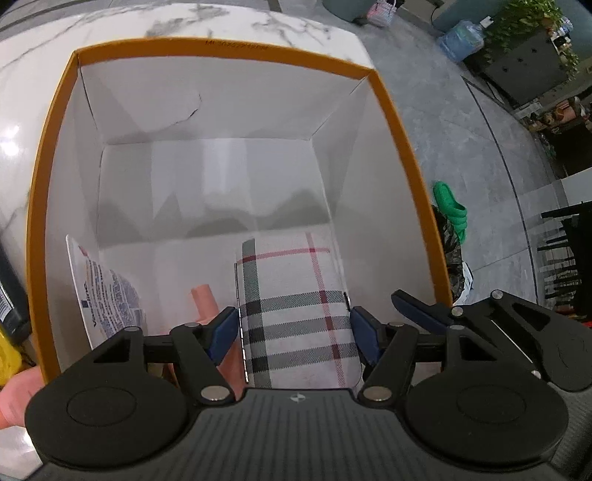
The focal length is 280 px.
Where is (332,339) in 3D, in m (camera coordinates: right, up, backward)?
(0.016, -0.044, -0.127)

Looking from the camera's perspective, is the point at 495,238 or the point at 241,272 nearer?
the point at 241,272

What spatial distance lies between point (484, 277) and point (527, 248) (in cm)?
81.3

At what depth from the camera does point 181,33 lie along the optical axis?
7.78 inches

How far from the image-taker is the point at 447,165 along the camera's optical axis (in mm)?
1057

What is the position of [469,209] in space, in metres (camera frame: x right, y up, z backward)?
(0.761, 0.166, -1.063)

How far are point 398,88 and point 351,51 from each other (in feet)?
3.134

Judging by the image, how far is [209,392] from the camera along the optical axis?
0.203ft

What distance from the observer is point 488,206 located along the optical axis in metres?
1.170

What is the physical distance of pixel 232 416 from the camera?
0.053m

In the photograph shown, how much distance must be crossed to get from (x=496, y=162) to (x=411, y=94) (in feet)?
2.671

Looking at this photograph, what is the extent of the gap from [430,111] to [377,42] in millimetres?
473

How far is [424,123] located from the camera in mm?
1063

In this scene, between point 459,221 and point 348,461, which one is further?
point 459,221

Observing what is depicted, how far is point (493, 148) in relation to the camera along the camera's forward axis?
1.430 m

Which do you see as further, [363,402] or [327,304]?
[327,304]

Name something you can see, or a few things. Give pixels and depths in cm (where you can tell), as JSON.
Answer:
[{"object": "plaid-covered hard case", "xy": [296, 296], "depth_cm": 13.6}, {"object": "white printed pack", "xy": [107, 296]}, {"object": "orange-rimmed white box", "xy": [222, 55]}]

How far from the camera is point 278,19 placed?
26.0 centimetres
